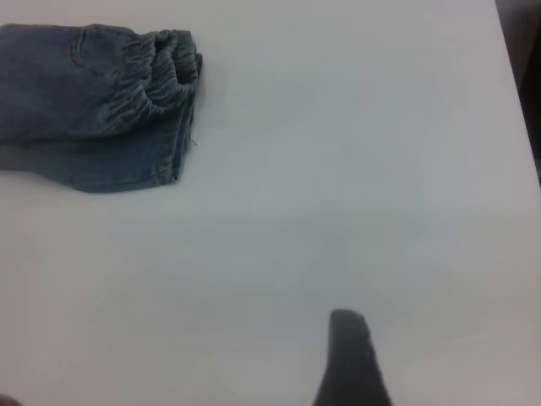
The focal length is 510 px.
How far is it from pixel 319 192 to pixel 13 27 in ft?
1.378

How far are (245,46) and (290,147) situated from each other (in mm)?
160

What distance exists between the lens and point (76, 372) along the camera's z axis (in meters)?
0.420

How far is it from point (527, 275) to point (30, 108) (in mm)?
492

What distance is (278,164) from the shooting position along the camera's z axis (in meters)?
0.506

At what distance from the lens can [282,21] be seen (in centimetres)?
61.8

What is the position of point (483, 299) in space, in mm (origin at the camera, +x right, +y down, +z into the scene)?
(173, 74, 412)

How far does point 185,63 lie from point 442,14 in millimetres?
301

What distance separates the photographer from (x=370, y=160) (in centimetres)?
49.5

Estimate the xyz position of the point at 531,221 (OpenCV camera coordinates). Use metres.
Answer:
(0.226, 0.012, 0.442)

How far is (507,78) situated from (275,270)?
0.315m

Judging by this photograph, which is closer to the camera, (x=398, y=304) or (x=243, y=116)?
(x=398, y=304)

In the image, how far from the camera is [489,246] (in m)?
0.435

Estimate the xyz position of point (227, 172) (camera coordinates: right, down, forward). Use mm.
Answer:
(-38, -34, 508)

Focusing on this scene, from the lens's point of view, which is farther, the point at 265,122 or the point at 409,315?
the point at 265,122

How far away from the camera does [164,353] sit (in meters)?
0.420

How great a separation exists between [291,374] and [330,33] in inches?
15.35

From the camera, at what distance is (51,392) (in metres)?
0.414

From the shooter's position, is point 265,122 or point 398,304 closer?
point 398,304

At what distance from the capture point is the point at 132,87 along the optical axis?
0.522 meters

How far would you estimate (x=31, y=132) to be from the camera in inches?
20.93
